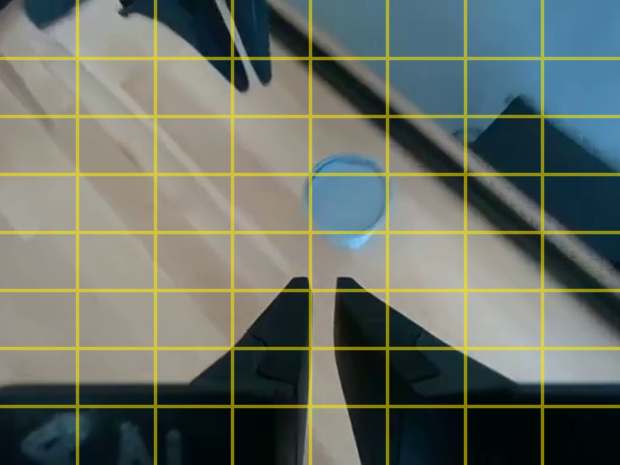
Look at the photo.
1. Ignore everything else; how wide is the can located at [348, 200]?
To grasp the can located at [348, 200], the gripper must open about 2.6 inches.
